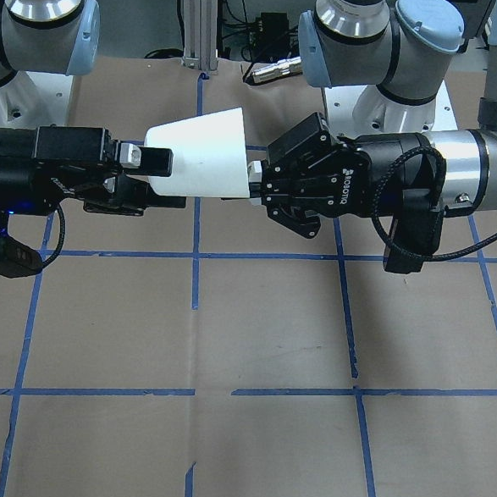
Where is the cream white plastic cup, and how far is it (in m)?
(210, 160), 0.481 m
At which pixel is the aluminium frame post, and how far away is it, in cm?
(199, 12), 109.2 cm
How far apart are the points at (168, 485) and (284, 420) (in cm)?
18.4
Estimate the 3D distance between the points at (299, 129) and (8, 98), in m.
0.73
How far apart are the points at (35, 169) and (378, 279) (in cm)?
61.5
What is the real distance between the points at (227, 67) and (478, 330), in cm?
70.8
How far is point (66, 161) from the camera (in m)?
0.46
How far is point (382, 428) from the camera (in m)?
0.84
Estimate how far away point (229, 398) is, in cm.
84.9
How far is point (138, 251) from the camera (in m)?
0.97
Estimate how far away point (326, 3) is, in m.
0.89
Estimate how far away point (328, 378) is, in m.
0.87
